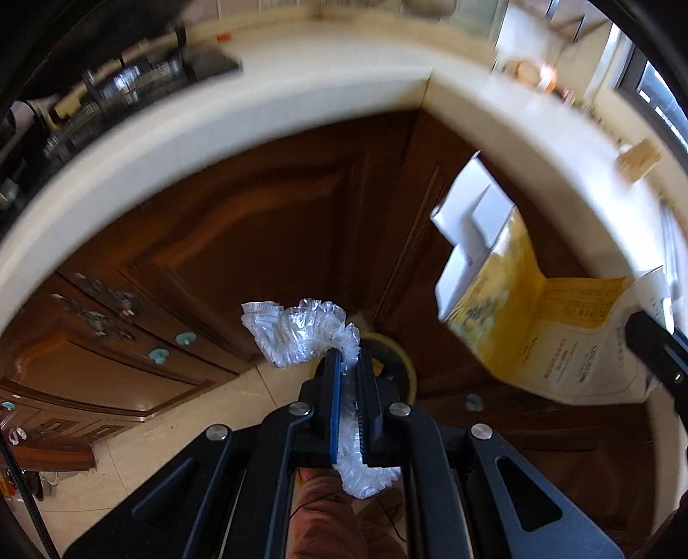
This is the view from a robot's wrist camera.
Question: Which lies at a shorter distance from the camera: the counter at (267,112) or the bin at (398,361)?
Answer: the counter

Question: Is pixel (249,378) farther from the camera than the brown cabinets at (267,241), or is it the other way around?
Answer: pixel (249,378)

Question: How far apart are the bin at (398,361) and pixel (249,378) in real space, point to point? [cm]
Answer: 47.0 cm

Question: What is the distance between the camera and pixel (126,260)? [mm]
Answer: 183 mm

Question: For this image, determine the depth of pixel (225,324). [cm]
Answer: 41.2 cm

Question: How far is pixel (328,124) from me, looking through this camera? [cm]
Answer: 18.9 cm

